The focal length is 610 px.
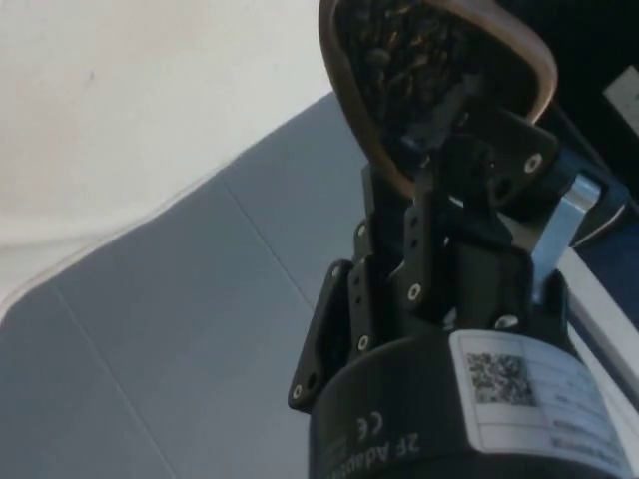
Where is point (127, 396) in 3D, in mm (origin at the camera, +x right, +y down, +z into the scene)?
(-383, 289, 1207)

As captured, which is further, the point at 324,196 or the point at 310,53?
the point at 324,196

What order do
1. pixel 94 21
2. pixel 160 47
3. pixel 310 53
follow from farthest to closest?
pixel 310 53 → pixel 160 47 → pixel 94 21

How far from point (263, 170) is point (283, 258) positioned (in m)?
0.20

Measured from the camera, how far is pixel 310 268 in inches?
51.28

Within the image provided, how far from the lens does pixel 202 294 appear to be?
1256 millimetres

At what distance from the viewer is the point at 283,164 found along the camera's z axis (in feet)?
4.35

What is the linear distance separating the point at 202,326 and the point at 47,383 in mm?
307

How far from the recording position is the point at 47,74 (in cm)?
36.7

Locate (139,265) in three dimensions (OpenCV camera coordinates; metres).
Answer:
(-0.370, 0.031, 1.239)

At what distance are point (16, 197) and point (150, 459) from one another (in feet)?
2.88

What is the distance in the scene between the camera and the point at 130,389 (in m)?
1.21

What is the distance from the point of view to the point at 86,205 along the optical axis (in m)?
0.54

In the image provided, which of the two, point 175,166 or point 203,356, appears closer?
point 175,166

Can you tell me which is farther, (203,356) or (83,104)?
(203,356)

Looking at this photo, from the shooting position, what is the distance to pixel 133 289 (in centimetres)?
123.1

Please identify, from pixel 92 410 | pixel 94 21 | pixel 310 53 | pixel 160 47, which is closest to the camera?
pixel 94 21

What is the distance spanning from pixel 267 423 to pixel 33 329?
1.621ft

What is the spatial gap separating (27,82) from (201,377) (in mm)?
949

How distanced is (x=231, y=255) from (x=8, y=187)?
83.5 cm

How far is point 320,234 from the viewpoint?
1314mm

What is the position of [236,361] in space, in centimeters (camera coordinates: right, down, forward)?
(-17.6, 23.0, 125.4)

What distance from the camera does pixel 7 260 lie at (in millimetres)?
544
